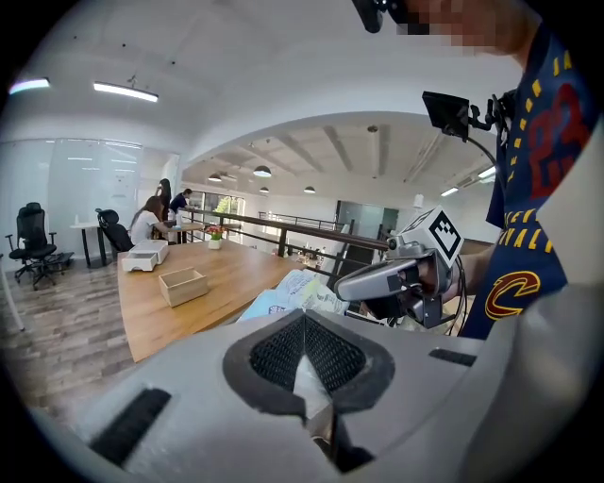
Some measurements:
How far into the scene is the box located at (184, 286), counting from the camera?
Options: 28cm | 61cm | 19cm | 41cm
=> 41cm
How far into the scene is pixel (207, 157), counting from the camera?
Options: 255cm | 400cm | 163cm | 627cm
=> 255cm
How far into the scene is pixel (220, 189), counting from the camera?
Options: 622cm | 1187cm
=> 622cm
How far into the scene is pixel (423, 236), counting from the camera?
Options: 8cm | 53cm | 15cm | 28cm
=> 15cm
